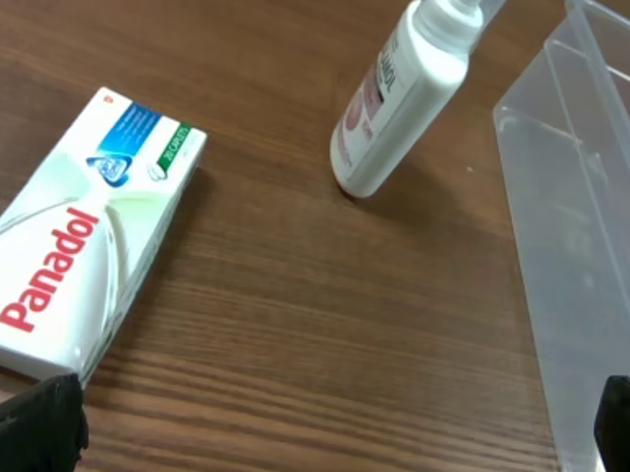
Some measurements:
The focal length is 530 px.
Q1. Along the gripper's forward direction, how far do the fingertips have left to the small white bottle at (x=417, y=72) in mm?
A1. 166

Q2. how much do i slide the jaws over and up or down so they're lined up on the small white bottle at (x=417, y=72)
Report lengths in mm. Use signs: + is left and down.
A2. [-32, -25]

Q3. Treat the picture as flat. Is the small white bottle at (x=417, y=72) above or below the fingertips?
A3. above

